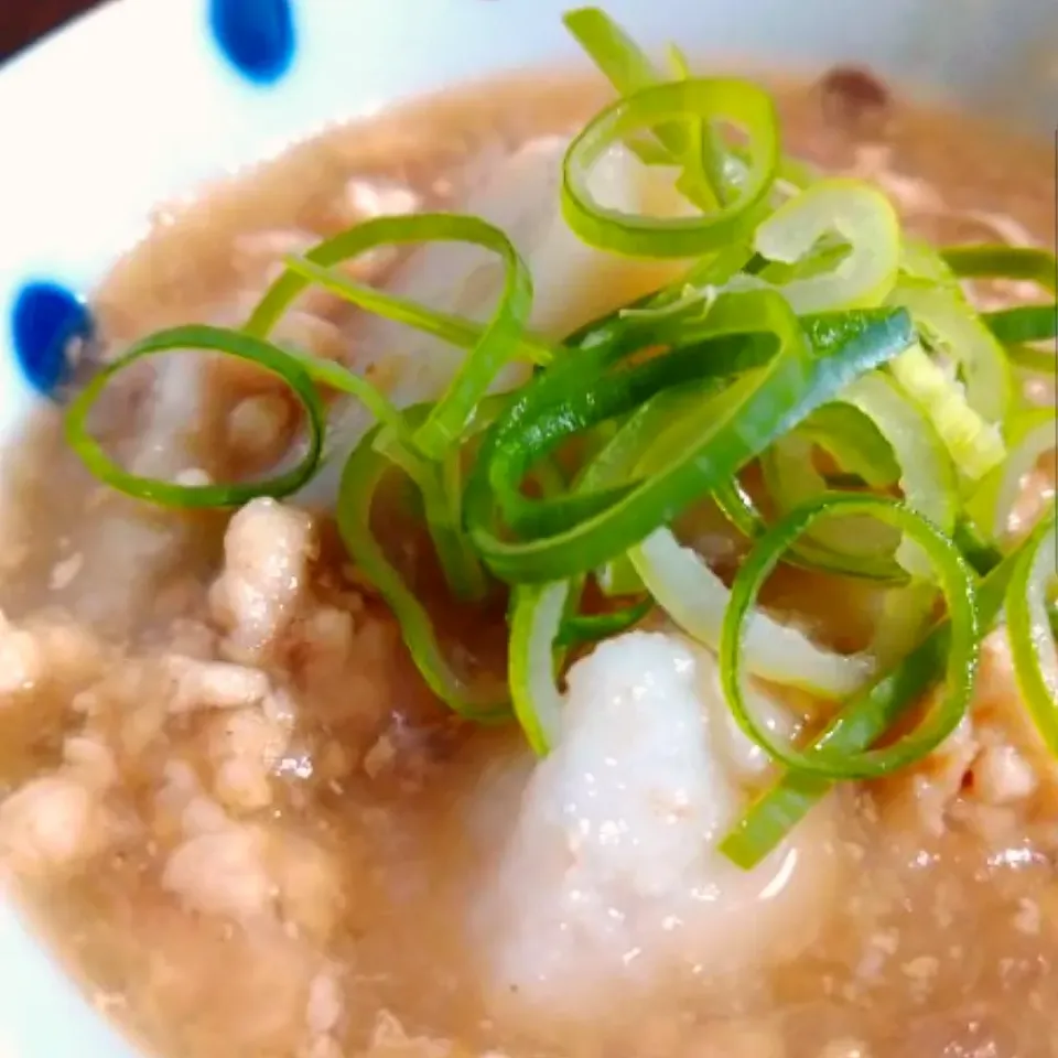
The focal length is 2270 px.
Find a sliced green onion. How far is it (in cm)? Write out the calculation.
Position in the image: (688, 436)
Opposite edges: (483, 556), (903, 314)
Size in the image = √((903 - 483)² + (556 - 314)²) = 485 px
Actual size ≈ 3.4 cm
Distance from the camera = focal length × actual size / size in the image = 2270 × 3.4 / 485 = 15.9 cm
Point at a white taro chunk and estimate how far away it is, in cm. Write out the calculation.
Position in the image: (640, 851)
Opposite edges: (597, 1019), (693, 649)
Size in the image = √((693 - 597)² + (1019 - 649)²) = 382 px
Actual size ≈ 2.8 cm
Distance from the camera = focal length × actual size / size in the image = 2270 × 2.8 / 382 = 16.6 cm
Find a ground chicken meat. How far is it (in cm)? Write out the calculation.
Position in the image: (261, 576)
Opposite edges: (240, 660), (280, 504)
Size in the image = √((280 - 240)² + (660 - 504)²) = 161 px
Actual size ≈ 1.2 cm
Distance from the camera = focal length × actual size / size in the image = 2270 × 1.2 / 161 = 16.9 cm
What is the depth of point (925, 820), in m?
0.170
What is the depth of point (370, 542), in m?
0.176
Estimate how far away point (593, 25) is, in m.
0.190
